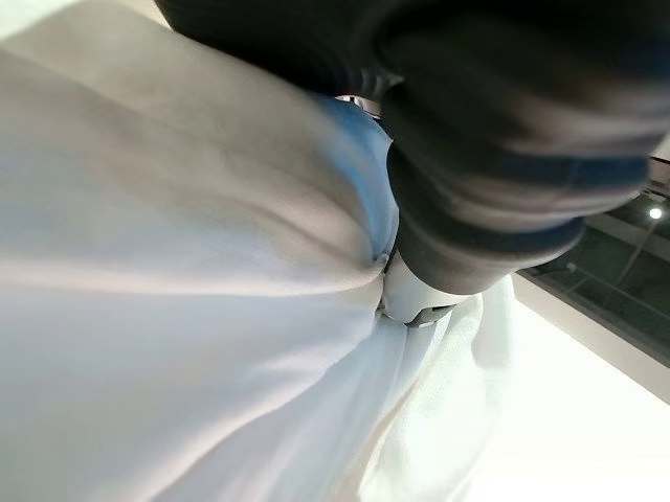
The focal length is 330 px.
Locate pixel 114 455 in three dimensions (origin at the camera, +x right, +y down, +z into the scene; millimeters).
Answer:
(-66, 53, 93)

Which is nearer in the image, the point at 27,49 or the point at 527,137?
the point at 527,137

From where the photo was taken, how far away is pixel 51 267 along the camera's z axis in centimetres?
8.9

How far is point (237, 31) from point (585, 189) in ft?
0.307

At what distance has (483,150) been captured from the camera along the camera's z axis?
0.067 metres

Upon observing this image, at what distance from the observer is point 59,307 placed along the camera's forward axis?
95 mm

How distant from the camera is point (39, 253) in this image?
8.7cm

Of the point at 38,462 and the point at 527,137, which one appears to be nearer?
the point at 527,137

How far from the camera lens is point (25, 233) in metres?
0.085

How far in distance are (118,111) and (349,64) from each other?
0.230 feet

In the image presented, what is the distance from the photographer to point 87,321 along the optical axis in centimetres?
9.8

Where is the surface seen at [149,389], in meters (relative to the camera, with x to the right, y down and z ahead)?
(-0.062, 0.037, 0.103)

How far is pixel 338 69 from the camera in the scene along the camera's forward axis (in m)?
0.086

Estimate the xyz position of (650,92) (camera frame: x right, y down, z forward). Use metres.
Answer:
(0.047, -0.028, 0.050)

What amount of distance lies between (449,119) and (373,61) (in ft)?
0.071

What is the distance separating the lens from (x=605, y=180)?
0.068 m

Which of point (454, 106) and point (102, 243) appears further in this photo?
point (102, 243)

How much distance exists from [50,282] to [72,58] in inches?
2.58

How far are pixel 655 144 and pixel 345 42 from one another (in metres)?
0.066

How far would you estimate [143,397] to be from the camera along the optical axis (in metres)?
0.101

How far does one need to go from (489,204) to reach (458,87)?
0.089 feet
